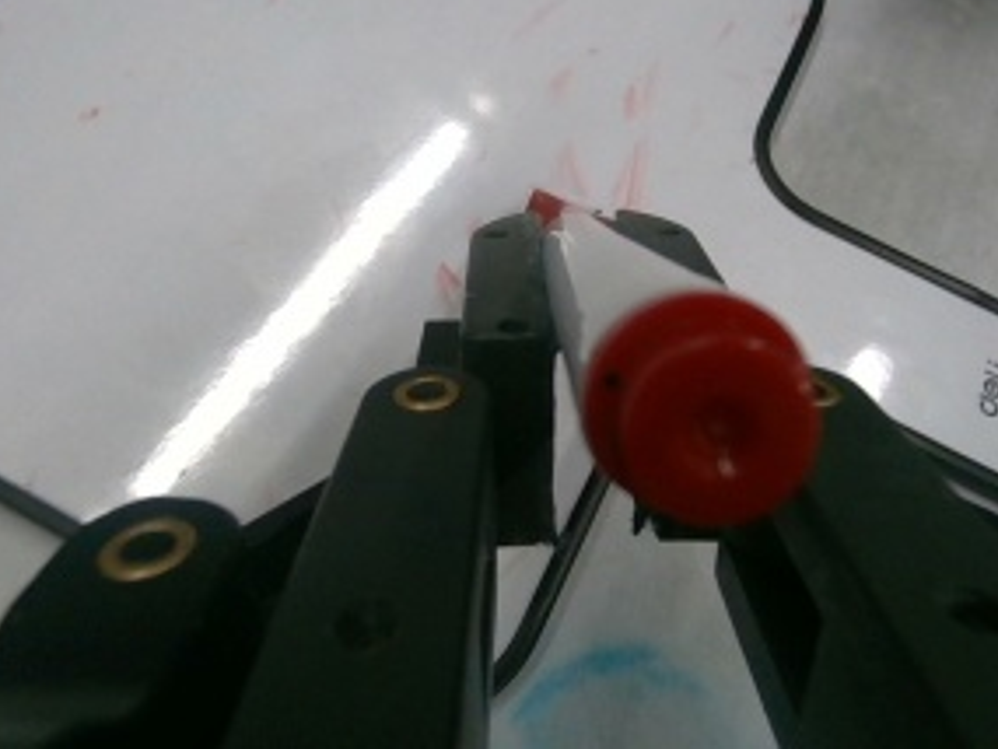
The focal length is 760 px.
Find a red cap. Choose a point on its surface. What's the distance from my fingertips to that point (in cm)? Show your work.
Where the fingertips would meet: at (569, 296), depth ≈ 10.8 cm
Red cap: at (698, 393), depth ≈ 5.7 cm
Forward = object depth − fingertip depth = 5.7 − 10.8 = -5.1 cm
Right of the fingertips ≈ 0.7 cm
Down from the fingertips ≈ 0.9 cm
Total distance = √(forward² + right² + down²) = √((-5.1)² + 0.7² + 0.9²) = 5.2 cm
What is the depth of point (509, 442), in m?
0.084
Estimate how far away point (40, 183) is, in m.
0.140
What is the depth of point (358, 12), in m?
0.171
